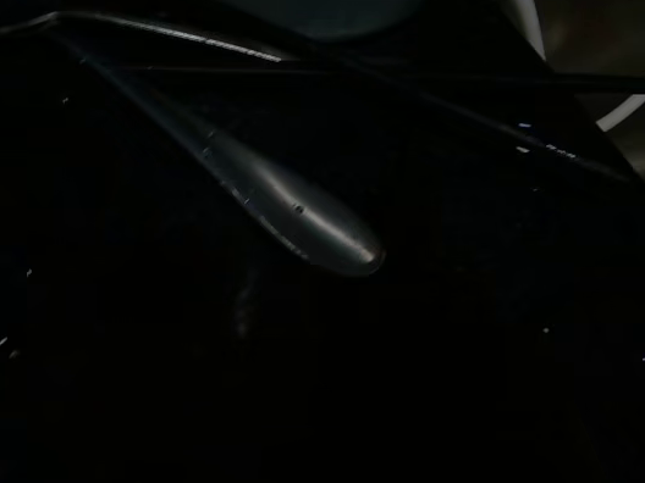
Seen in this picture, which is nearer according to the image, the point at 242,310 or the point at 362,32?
the point at 242,310

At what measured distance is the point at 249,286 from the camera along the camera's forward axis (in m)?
0.112

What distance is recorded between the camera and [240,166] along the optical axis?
12.4 cm

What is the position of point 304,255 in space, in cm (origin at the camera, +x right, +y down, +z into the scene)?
(-0.4, 0.3, 10.7)

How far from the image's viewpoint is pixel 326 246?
109 mm

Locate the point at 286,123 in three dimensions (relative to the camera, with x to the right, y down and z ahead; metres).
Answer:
(-0.010, -0.034, 0.138)

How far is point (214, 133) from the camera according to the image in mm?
133

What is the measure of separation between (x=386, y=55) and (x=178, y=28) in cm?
7.0

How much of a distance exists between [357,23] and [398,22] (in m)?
0.021

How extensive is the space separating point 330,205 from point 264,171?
0.019 m

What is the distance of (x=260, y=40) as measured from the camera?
5.94 inches

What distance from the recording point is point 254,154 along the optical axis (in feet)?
0.424

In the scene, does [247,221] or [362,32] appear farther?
[362,32]

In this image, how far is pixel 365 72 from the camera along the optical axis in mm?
148

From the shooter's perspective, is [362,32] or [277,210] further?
[362,32]

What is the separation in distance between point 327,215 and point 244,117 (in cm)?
4.6

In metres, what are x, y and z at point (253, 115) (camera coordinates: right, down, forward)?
(-0.020, -0.036, 0.138)

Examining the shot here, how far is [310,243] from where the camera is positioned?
0.349 ft

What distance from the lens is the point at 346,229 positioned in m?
0.113

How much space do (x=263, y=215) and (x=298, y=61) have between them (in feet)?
0.205
